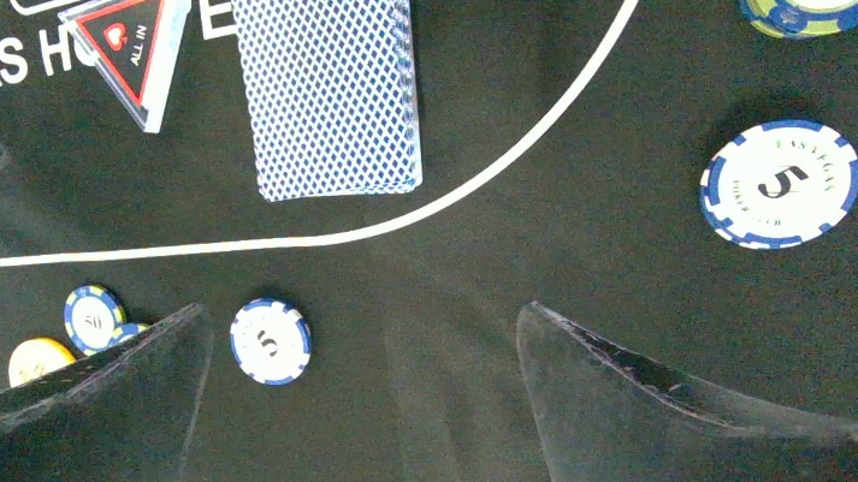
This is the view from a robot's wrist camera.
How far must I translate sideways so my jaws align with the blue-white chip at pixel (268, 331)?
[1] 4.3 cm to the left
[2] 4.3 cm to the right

[1] 4.3 cm to the left

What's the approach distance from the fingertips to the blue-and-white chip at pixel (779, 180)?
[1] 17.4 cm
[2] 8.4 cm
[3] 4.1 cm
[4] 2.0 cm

[3] 4.1 cm

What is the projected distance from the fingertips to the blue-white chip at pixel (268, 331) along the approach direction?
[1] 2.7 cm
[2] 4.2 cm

[2] 4.2 cm

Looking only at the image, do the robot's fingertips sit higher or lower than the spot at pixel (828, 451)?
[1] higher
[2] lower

[1] higher

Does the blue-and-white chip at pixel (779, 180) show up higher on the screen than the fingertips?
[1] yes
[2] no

[1] yes

